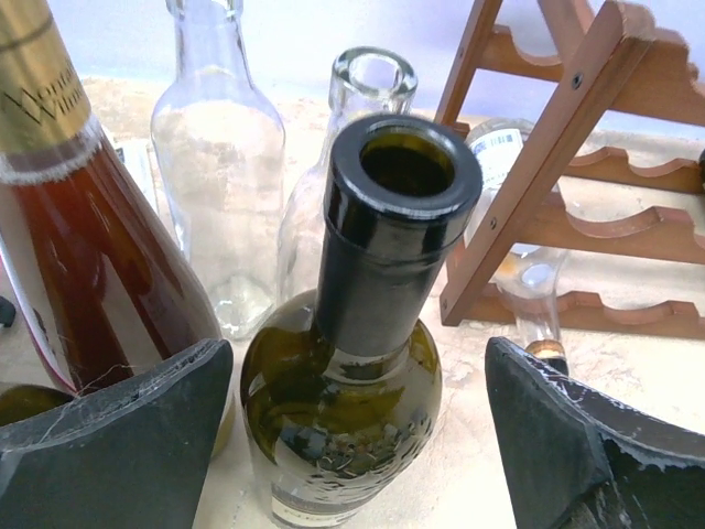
When passing the scalloped rail @ (654,234) over to the wine bottle @ (340,368), does the object travel rightward in the photo? no
A mislabeled point sits on the scalloped rail @ (654,234) although it was supposed to mark the wine bottle @ (340,368). Is the mistake an offset to the right or left? right
With a depth crop keeping only points farther than some threshold, which of the wine bottle @ (340,368) or the scalloped rail @ (654,234) could be kept while the other is removed? the scalloped rail
With only the camera's flash as light, would the scalloped rail @ (654,234) receive less flash light than the wine bottle @ (340,368)? yes
